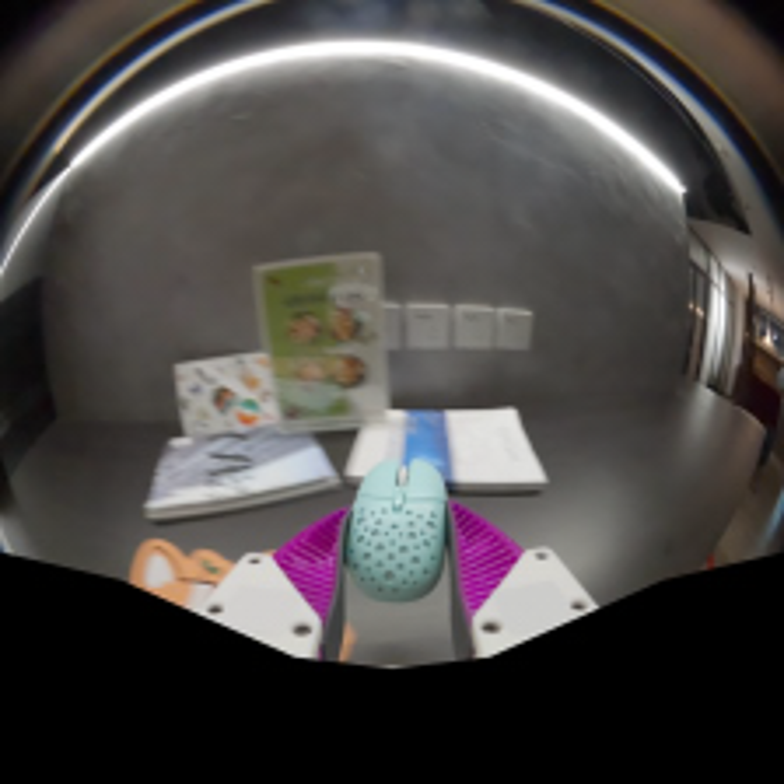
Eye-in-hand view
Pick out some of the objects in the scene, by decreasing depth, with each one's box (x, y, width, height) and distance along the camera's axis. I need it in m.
1. white wall socket: [497, 308, 35, 42]; 0.632 m
2. white wall socket: [455, 304, 42, 46]; 0.621 m
3. white wall socket: [406, 304, 46, 46]; 0.607 m
4. white wall socket: [385, 301, 17, 49]; 0.588 m
5. white illustrated card: [175, 354, 105, 84]; 0.548 m
6. white book: [346, 406, 204, 88]; 0.488 m
7. white book: [144, 427, 196, 95]; 0.453 m

